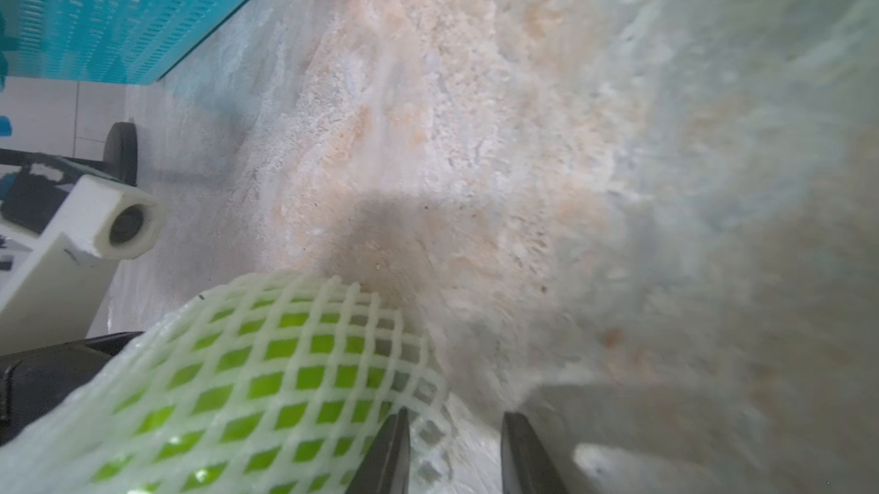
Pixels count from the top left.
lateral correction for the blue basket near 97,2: Left.
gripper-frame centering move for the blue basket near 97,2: 7.8 in to the left / 4.0 in up.
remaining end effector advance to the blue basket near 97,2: 6.4 in.
